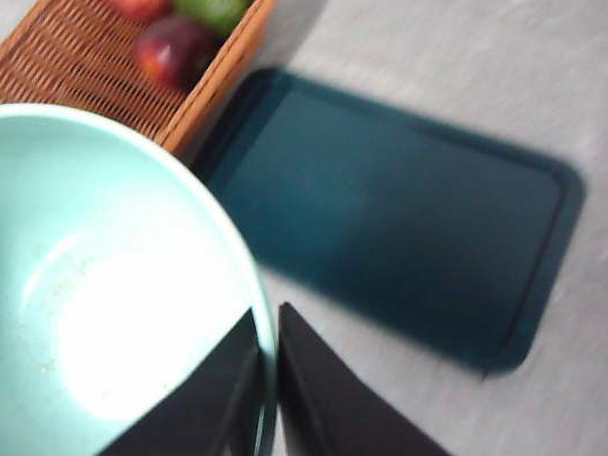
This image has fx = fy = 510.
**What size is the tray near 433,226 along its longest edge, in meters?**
0.267

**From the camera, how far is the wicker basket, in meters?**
0.460

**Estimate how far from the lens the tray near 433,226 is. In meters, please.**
0.360

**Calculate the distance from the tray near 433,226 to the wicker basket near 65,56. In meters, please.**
0.345

